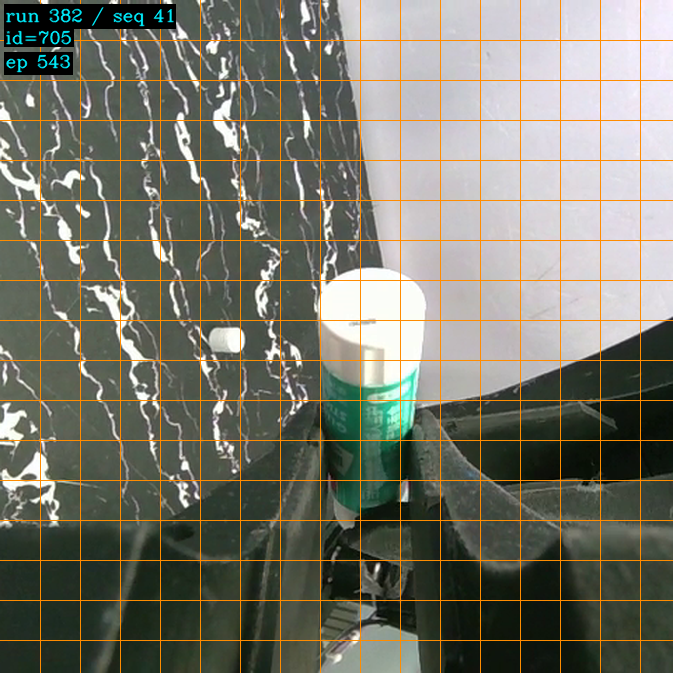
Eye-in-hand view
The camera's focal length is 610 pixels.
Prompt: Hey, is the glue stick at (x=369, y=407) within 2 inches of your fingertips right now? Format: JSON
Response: {"estimate": true}

